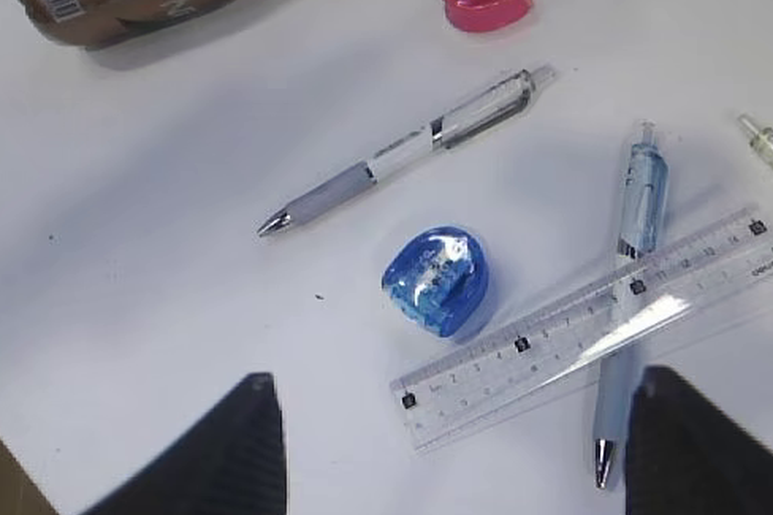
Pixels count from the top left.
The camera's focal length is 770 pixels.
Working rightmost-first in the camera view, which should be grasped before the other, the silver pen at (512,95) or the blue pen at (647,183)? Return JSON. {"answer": "the blue pen"}
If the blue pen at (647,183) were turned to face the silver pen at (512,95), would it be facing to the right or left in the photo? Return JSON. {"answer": "left"}
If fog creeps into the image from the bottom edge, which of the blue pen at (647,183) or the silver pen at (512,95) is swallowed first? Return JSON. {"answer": "the blue pen"}
